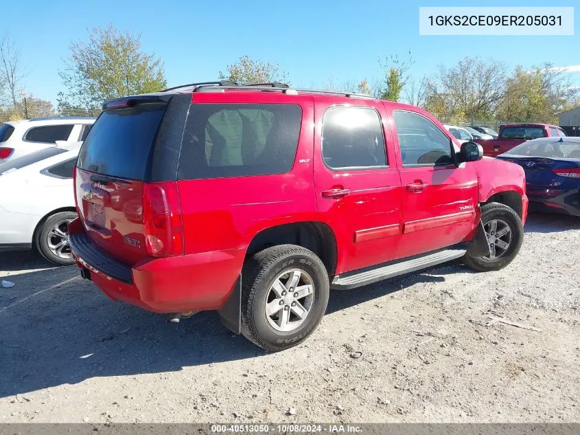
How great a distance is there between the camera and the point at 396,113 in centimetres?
400

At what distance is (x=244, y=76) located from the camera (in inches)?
1078

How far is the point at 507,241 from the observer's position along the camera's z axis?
16.8 feet

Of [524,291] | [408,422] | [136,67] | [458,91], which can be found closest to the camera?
[408,422]

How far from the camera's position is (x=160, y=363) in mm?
3209

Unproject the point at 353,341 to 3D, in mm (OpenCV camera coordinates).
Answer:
(521, 1007, 3512)

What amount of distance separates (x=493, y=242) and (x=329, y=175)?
2.74 m

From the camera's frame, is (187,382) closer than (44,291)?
Yes

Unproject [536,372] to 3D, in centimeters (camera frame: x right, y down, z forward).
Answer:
(175, 110, 305)

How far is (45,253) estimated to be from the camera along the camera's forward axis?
5191 mm

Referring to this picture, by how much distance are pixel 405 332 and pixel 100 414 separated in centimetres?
237

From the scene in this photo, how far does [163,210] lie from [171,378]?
1.23 m

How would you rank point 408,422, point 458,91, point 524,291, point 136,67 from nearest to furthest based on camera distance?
point 408,422
point 524,291
point 136,67
point 458,91

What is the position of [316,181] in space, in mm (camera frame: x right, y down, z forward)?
(199, -278, 3285)

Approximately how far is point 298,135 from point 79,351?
7.83 feet

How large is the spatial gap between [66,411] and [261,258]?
1551 mm

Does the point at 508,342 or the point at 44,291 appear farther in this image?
the point at 44,291

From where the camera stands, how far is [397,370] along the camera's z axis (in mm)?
3082

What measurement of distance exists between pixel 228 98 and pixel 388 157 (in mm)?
1560

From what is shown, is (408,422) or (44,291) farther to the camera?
(44,291)

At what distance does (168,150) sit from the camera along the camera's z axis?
2.72m

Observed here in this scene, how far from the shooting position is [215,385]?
9.64 feet

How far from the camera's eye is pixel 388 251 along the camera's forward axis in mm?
3898
